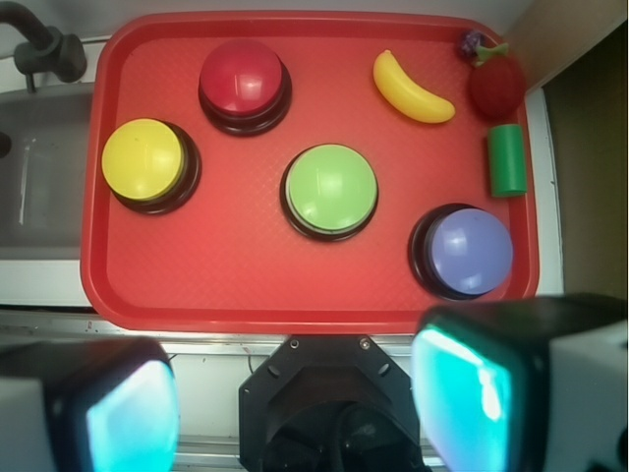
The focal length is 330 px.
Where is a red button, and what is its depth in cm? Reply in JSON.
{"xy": [241, 73], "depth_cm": 27.3}
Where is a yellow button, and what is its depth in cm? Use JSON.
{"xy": [142, 152], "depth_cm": 26.3}
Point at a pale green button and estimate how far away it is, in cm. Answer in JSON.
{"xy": [330, 181], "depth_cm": 26.6}
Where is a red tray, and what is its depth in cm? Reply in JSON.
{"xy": [221, 265], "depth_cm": 28.8}
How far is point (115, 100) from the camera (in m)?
0.306
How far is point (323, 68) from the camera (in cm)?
31.0
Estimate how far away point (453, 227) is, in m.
0.261
